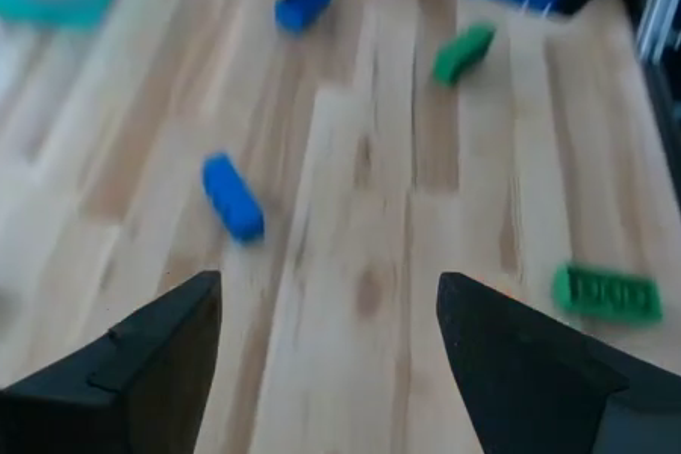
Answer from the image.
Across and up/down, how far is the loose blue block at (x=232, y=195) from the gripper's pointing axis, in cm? Left by 5.7 cm and down by 5.8 cm
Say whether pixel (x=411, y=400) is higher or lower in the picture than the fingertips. Lower
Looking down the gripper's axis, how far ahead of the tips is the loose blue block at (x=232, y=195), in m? Approximately 0.250 m
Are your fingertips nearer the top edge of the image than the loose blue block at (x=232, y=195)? No
